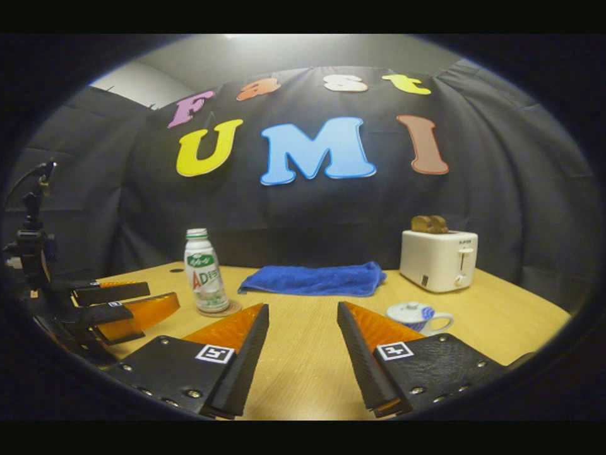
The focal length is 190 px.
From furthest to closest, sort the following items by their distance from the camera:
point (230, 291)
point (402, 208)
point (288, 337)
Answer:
point (402, 208)
point (230, 291)
point (288, 337)

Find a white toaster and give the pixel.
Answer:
[439, 259]

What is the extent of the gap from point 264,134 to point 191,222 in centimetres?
44.9

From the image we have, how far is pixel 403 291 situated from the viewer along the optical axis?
0.395 meters

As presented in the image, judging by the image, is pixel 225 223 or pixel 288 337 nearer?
pixel 288 337

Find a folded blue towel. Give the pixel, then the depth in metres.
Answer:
(312, 279), 0.447 metres

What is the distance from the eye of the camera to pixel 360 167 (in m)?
0.529

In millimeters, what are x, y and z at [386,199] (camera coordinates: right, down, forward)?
(251, -99, 527)

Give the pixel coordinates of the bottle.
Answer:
(204, 272)

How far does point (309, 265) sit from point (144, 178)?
2.694ft

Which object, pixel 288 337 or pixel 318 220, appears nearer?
pixel 288 337

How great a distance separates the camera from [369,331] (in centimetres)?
9.3

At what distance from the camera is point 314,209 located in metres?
0.558

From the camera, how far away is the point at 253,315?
0.392 ft

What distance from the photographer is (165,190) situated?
634mm

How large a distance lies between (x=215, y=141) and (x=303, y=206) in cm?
44.2

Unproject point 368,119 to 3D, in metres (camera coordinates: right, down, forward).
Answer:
(0.233, -0.421, 0.510)

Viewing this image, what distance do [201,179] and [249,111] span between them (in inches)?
13.92

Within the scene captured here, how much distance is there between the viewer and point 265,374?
0.147 metres

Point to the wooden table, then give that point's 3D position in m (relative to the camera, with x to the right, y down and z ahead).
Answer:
(307,354), at (0.009, 0.183, 0.191)

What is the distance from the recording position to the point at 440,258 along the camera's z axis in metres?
0.329

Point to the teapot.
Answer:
(418, 315)
